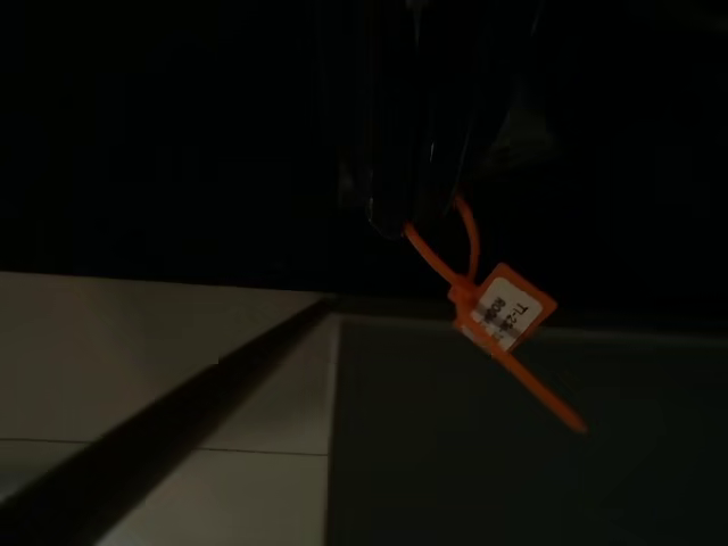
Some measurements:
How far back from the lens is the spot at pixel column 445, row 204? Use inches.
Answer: 3.5 inches
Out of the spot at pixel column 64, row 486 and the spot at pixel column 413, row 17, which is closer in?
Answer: The spot at pixel column 64, row 486
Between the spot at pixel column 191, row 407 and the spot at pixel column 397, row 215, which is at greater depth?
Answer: The spot at pixel column 397, row 215
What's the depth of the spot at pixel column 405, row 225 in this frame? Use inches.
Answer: 3.8 inches
